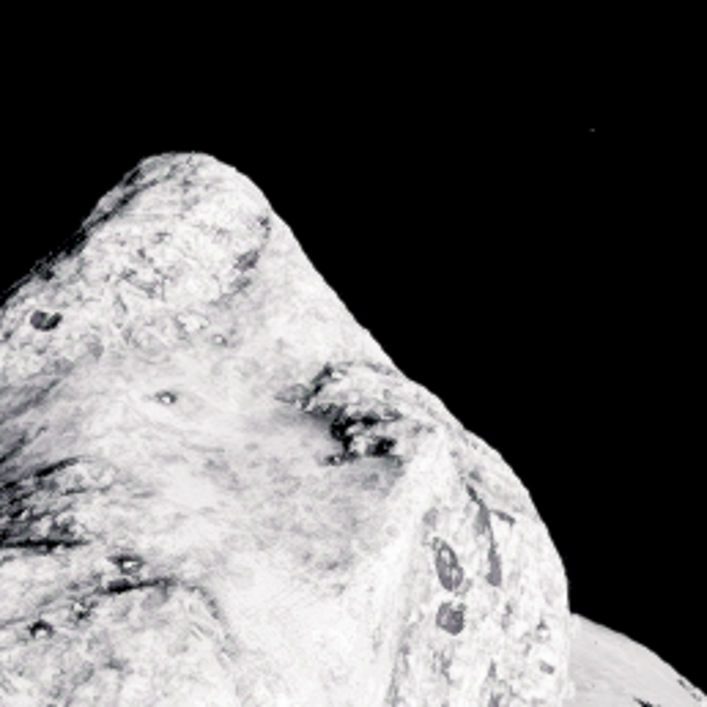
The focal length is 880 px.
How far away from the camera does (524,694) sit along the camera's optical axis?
2100 millimetres

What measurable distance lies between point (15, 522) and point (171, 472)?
1.27 feet

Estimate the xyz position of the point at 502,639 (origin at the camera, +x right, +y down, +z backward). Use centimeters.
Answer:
(35, 70, -210)

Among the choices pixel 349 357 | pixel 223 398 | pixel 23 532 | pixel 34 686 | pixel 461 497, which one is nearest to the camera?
pixel 34 686

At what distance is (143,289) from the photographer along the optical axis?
263 cm

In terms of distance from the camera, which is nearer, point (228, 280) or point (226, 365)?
point (226, 365)

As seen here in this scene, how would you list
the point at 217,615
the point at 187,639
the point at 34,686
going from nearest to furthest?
the point at 34,686 < the point at 187,639 < the point at 217,615

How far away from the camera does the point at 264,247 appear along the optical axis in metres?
2.89

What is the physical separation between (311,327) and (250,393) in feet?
1.05

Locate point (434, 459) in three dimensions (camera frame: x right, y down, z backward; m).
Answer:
(0.18, 0.26, -2.06)

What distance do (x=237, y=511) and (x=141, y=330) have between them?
0.86 m

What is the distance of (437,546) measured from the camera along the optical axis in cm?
204

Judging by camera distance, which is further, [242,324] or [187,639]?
[242,324]

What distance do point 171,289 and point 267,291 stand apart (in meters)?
0.29

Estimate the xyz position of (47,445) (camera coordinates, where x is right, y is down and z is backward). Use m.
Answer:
(-0.75, 0.23, -2.05)

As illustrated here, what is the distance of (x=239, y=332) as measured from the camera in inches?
102

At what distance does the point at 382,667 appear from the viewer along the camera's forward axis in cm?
177

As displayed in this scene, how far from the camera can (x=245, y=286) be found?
2740 mm

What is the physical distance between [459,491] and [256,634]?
2.49 ft

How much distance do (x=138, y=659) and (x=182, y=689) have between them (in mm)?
86

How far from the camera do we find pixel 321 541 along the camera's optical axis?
183 cm

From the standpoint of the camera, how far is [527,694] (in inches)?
82.8

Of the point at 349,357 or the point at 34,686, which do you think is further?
the point at 349,357
